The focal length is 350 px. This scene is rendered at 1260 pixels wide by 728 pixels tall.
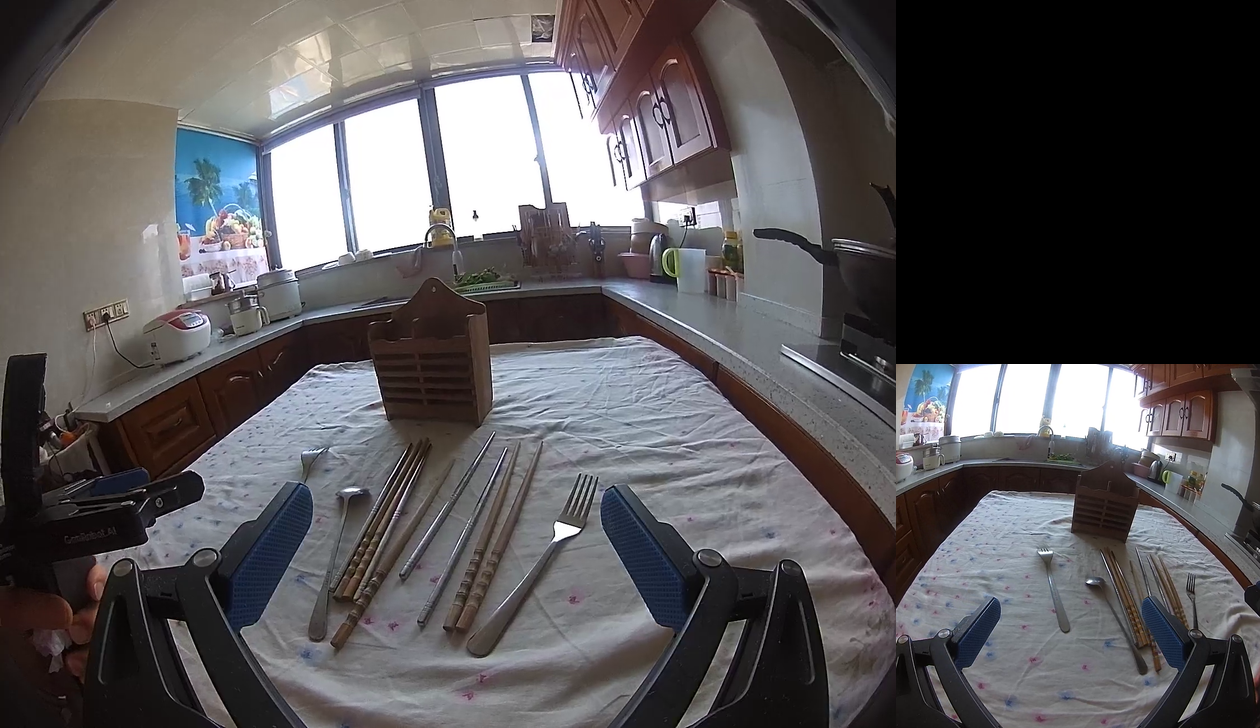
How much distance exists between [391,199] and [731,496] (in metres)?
2.372

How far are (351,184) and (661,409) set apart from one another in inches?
95.20

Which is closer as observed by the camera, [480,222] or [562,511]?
[562,511]

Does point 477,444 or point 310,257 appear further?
point 310,257

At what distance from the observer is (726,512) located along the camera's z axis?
0.685 feet

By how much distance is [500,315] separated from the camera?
1446 millimetres

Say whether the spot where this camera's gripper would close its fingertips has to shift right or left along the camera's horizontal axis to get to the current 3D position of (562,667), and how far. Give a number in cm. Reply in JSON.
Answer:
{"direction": "right", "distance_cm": 5.8}

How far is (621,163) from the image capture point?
4.452 feet

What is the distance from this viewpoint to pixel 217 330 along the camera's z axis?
1.545 metres

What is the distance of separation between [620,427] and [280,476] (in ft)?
1.348

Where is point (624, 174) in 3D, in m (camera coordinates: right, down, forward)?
(0.857, -1.062, 1.356)

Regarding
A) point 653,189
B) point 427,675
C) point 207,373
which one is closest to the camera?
point 427,675

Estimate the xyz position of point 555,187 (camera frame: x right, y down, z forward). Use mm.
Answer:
(617, -1220, 1833)

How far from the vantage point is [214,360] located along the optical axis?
107.7cm

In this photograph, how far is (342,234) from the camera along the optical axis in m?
2.183

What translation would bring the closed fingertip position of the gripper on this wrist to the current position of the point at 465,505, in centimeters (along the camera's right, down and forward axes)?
(0.8, 7.2, 16.9)

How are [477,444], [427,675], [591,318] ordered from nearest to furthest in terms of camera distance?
[427,675] → [477,444] → [591,318]

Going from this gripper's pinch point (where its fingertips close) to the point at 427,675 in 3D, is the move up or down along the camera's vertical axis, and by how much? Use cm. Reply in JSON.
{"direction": "down", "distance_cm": 13.1}

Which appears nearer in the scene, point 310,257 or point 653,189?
point 653,189

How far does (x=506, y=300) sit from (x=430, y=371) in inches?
41.87

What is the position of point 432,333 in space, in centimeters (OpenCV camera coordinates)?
(-3.1, -6.7, 44.8)

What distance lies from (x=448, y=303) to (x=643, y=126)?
135.4cm

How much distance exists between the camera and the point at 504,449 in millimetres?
374

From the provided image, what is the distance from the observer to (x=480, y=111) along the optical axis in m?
1.729

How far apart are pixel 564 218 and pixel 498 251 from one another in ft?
1.394

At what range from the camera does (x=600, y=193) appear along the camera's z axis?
1778mm

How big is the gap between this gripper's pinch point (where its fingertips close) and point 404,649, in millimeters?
135
